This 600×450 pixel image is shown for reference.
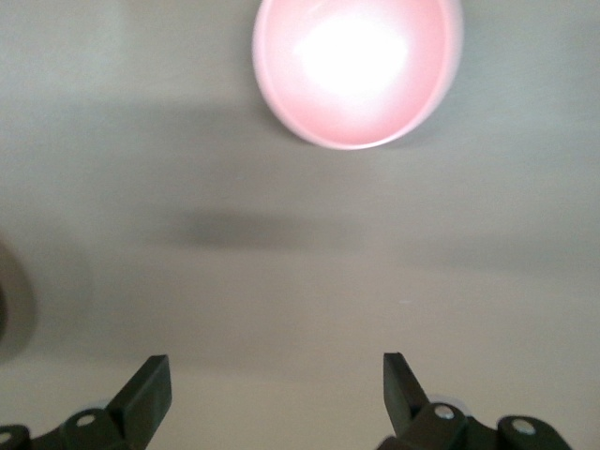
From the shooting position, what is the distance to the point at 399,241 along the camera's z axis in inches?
13.60

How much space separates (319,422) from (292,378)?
0.227 feet

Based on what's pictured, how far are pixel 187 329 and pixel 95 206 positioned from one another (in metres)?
0.158

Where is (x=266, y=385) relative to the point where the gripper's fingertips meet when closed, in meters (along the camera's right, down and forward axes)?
(-0.029, 0.120, 0.245)

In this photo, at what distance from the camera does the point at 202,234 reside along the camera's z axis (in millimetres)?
357

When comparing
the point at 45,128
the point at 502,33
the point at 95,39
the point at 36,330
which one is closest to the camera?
the point at 502,33

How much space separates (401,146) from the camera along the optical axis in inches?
12.55

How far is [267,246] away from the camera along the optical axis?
35.6 cm

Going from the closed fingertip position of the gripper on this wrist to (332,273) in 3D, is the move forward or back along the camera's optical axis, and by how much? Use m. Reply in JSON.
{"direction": "forward", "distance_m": 0.196}

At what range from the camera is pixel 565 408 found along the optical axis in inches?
15.31

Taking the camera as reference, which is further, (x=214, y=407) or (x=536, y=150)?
(x=214, y=407)

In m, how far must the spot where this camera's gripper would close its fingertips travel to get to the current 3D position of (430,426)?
0.080

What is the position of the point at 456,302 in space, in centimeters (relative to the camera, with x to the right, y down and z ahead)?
(15.3, 7.6, 36.0)

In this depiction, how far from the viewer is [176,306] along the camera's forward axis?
0.384 metres

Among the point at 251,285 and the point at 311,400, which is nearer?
the point at 251,285

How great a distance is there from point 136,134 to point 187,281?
151 millimetres

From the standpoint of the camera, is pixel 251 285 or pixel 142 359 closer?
pixel 251 285

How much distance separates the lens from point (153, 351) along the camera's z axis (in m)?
0.404

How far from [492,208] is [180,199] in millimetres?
291

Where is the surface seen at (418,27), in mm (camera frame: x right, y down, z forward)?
(85, -146, 264)

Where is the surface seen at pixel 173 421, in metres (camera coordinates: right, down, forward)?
(-0.155, 0.235, 0.434)

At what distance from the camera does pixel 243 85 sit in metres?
0.311

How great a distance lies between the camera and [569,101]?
0.979 feet

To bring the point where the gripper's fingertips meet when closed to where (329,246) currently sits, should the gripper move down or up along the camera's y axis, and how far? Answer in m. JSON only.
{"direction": "up", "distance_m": 0.041}

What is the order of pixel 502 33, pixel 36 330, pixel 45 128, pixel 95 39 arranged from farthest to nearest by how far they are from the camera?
1. pixel 36 330
2. pixel 45 128
3. pixel 95 39
4. pixel 502 33

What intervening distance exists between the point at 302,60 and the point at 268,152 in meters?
0.083

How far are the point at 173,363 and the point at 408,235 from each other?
0.958 feet
